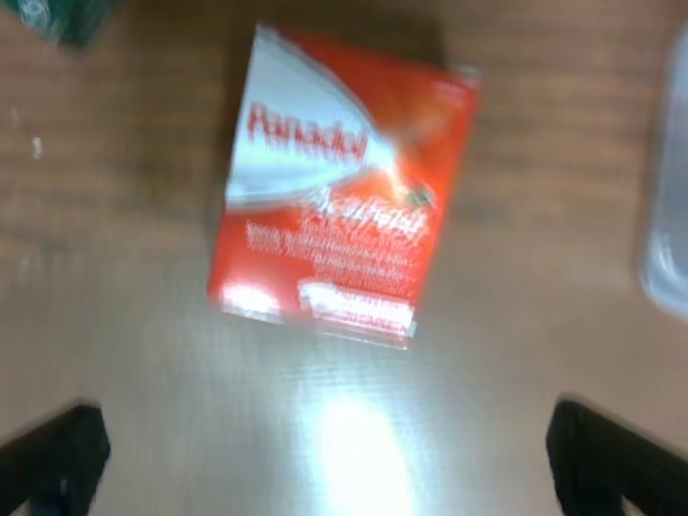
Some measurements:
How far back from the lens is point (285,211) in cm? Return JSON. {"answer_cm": 15.1}
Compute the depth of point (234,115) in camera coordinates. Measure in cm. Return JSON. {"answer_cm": 17.0}
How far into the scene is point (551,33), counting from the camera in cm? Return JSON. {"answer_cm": 17.8}
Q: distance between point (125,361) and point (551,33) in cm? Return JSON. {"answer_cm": 21.0}
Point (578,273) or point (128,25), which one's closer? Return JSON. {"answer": "point (128,25)"}
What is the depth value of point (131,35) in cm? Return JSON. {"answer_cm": 15.9}
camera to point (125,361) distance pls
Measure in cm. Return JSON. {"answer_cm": 18.5}
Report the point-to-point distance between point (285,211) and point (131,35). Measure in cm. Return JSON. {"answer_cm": 8.5}
